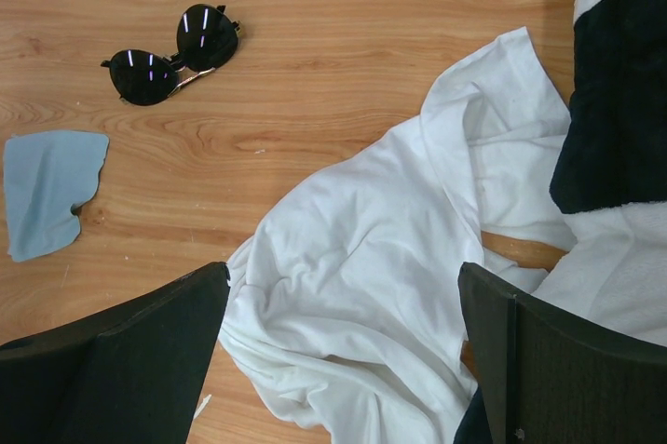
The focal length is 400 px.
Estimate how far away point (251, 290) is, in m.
0.31
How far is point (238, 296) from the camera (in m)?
0.31
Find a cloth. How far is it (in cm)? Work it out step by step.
Pixel: (52, 158)
Edge pixels: (56, 130), (56, 249)
Apparent size = 249 − 130 = 119 px
Real size ≈ 13.0 cm
Depth = focal length × real size ÷ apparent size = 400 × 13.0 ÷ 119 = 43.7 cm
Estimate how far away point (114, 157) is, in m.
0.41
